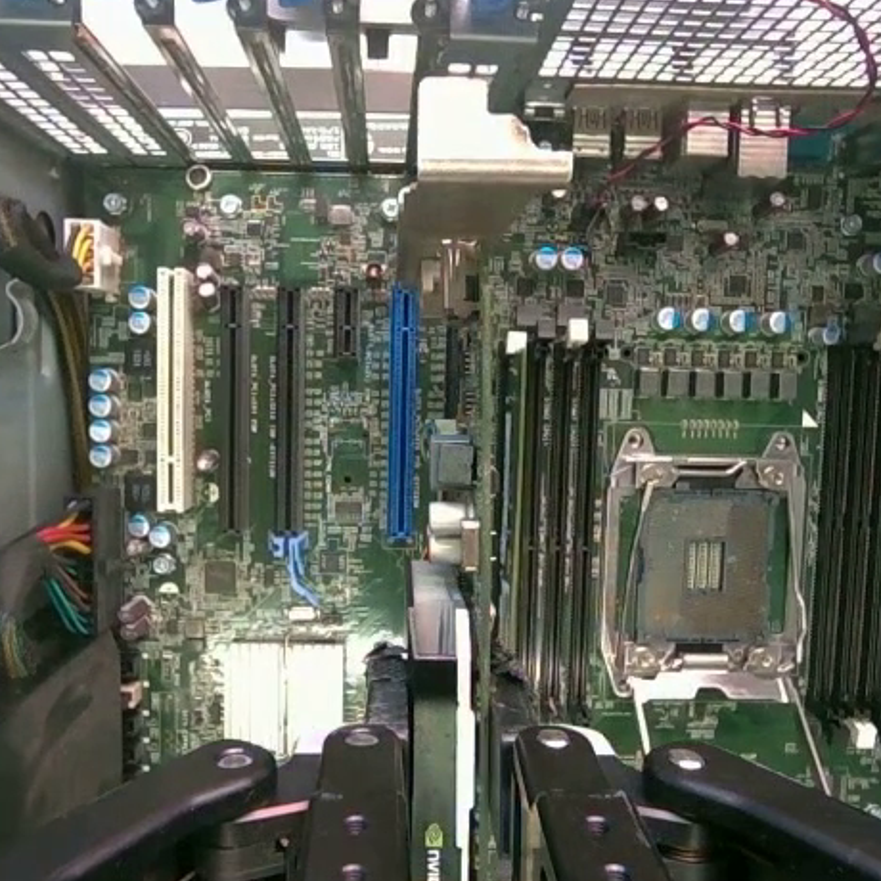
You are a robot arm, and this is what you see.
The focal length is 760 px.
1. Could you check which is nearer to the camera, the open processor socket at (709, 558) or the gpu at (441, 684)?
the gpu
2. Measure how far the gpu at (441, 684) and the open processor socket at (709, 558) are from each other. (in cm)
18.8 centimetres
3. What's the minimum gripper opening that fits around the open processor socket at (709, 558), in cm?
7.5 centimetres
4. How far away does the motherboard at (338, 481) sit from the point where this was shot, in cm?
28.0 centimetres
